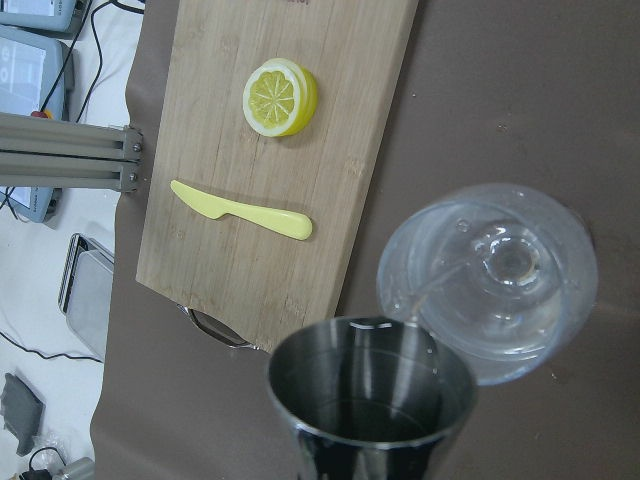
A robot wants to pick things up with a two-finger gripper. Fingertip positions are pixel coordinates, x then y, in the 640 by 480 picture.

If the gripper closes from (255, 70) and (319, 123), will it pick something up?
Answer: Yes

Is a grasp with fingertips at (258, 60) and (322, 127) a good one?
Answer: Yes

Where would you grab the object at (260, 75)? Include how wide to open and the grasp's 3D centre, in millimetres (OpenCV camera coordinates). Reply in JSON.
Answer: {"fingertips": [[270, 149], [297, 49]], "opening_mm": 84, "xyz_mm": [-31, -120, 392]}

